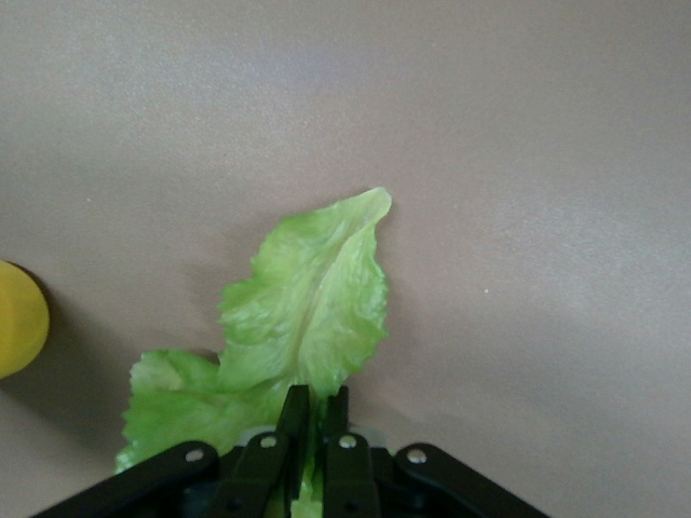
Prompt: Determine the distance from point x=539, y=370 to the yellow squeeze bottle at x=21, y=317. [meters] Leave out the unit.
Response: 0.196

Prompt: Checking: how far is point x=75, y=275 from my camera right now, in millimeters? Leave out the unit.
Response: 163

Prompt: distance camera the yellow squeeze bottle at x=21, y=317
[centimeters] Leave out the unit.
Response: 14.7

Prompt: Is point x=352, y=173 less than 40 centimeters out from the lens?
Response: Yep.

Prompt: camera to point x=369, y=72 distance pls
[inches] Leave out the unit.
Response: 6.2

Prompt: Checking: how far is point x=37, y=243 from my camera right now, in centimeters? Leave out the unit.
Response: 16.2

